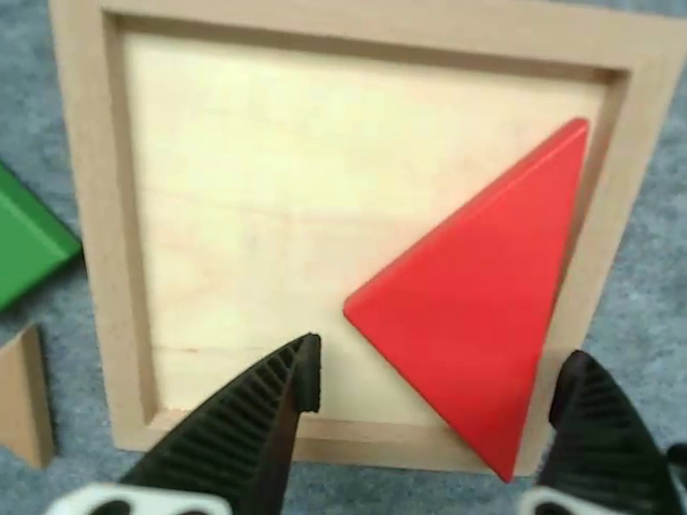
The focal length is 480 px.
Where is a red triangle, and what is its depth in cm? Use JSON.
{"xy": [456, 311], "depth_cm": 11.3}
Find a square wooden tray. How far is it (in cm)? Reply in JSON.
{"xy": [265, 147], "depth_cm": 10.7}
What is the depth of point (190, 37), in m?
0.098
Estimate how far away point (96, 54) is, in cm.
9.5
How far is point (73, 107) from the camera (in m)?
0.098
